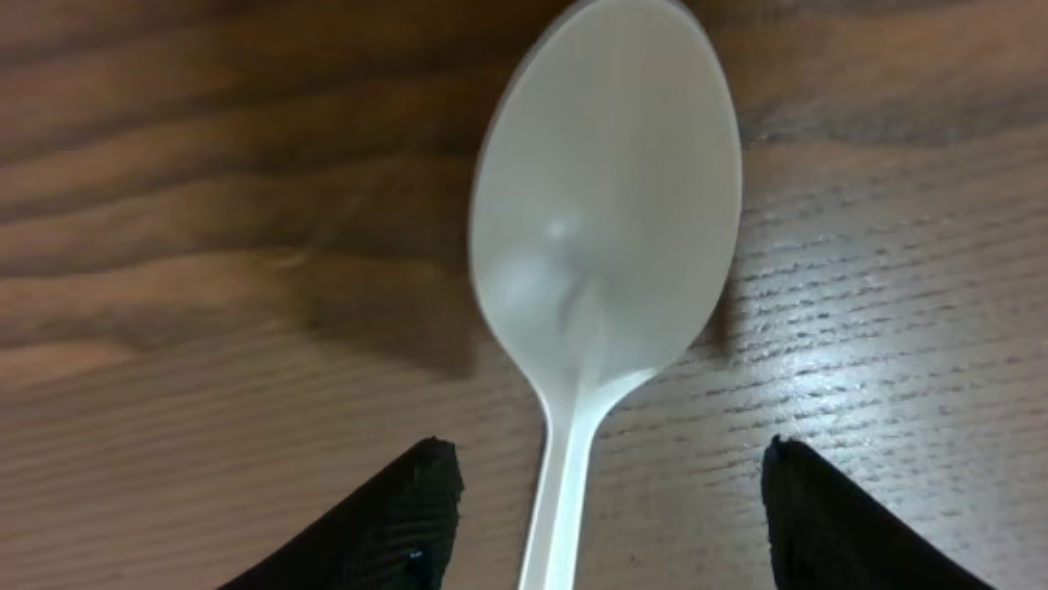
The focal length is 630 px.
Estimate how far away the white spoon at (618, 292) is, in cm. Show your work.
Actual span ≈ 3.8 cm
Endpoints: (476, 292), (719, 292)
Span in pixels = 719 − 476 = 243 px
Depth = focal length × actual span ÷ span in pixels = 630 × 3.8 ÷ 243 = 9.9 cm
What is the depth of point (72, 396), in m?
0.114
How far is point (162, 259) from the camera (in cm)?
10.3
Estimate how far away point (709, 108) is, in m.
0.089
